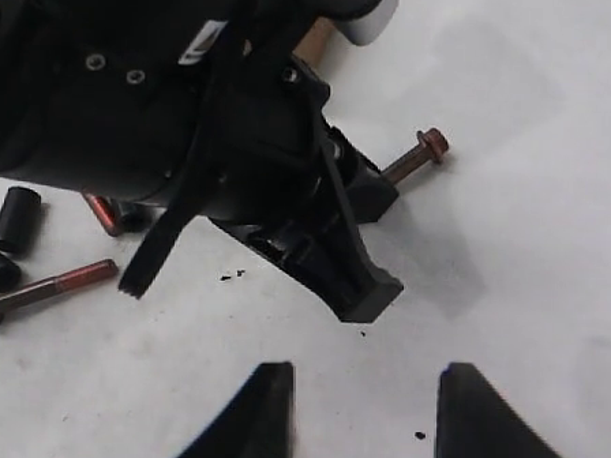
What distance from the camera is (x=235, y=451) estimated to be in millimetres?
85

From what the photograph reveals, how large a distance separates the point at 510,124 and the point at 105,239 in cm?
22.9

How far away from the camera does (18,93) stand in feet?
0.57

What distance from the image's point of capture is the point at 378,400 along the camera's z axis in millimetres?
297

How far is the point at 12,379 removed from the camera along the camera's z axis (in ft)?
1.16

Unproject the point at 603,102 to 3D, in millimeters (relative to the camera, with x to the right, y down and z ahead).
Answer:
(156, -66, 342)

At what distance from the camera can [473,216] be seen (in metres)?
0.33

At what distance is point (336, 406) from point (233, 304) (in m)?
0.08

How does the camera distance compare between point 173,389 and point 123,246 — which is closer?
point 173,389

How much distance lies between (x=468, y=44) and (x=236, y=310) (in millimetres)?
200

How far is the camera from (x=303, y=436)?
29.8 centimetres

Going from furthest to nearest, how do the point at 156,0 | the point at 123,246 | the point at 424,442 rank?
the point at 123,246
the point at 424,442
the point at 156,0

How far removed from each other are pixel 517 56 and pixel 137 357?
0.26m

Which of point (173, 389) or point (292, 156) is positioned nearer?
point (292, 156)

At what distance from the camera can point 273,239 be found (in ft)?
0.81

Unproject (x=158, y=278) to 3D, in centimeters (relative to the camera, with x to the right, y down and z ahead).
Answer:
(-7.6, 2.6, 36.0)

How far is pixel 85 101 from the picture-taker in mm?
178

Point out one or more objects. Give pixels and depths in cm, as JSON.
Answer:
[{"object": "held bolt", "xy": [420, 154], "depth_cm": 34.3}]
